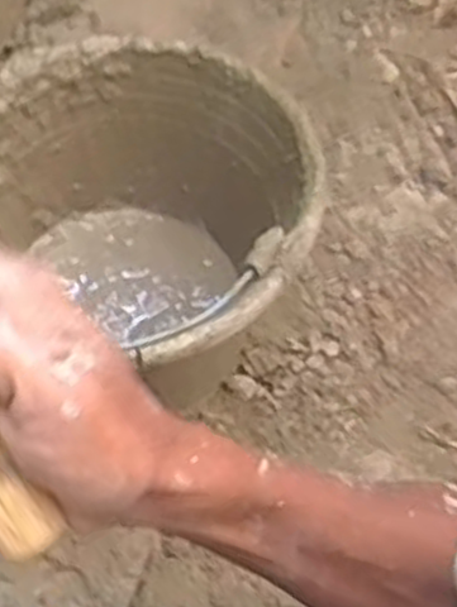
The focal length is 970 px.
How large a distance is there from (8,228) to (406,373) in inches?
15.95

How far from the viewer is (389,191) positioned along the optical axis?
1.066 metres

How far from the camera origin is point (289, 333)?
984 millimetres

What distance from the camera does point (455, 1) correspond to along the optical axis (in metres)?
1.300

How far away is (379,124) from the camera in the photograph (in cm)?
111.7

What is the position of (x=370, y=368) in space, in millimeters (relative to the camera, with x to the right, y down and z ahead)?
(137, 64, 959)

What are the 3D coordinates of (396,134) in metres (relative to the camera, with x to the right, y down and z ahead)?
(0.186, -0.186, 1.114)

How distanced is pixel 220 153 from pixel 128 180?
0.105 meters

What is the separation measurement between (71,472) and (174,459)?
0.046 metres

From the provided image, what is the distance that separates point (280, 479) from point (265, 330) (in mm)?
609

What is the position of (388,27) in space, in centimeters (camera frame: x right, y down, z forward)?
(19.5, -33.9, 124.6)

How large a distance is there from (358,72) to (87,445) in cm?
95.1

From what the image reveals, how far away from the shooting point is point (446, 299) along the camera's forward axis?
1.005 meters

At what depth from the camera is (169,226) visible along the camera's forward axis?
3.015 ft

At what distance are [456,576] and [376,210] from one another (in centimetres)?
66.4

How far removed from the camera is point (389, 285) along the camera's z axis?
101.0 cm

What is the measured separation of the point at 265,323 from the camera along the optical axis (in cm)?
99.0

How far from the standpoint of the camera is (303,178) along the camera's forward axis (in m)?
0.749
